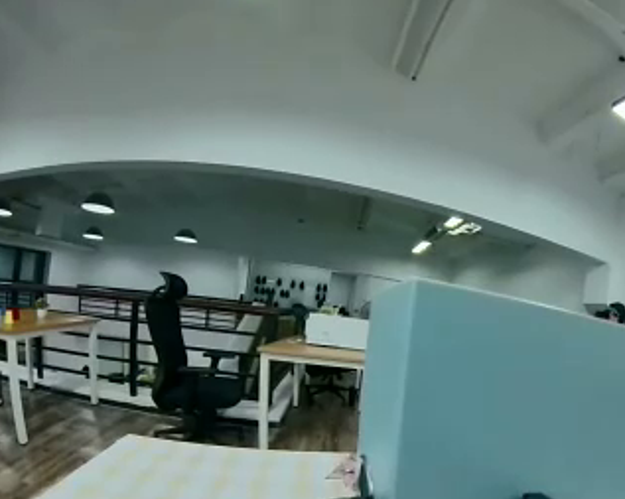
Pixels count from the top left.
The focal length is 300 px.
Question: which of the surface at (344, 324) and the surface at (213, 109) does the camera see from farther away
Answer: The surface at (213, 109)

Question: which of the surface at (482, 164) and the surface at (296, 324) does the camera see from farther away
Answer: The surface at (296, 324)

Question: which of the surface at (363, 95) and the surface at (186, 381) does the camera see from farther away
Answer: The surface at (363, 95)

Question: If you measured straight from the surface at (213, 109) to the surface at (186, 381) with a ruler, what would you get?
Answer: Approximately 2.3m

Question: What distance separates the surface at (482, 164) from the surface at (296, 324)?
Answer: Approximately 2.5m

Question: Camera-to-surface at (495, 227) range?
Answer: Approximately 2.6m

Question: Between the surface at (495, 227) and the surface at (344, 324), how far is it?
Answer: Approximately 1.8m

